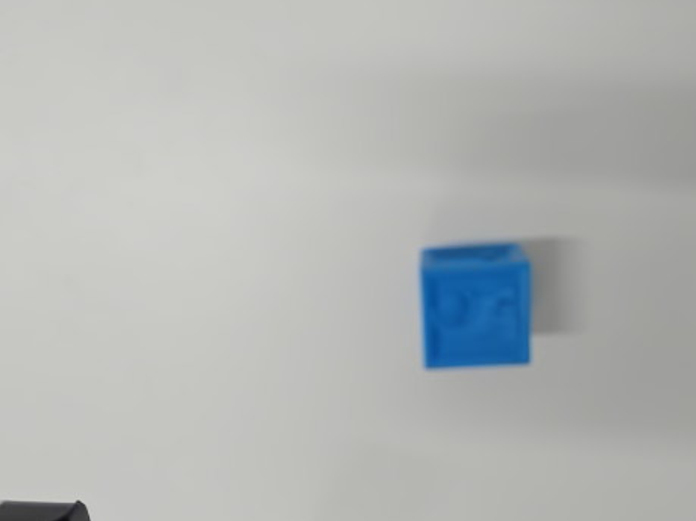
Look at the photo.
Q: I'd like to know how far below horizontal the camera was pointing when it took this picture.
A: 79 degrees
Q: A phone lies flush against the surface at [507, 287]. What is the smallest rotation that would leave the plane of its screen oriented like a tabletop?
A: 5 degrees
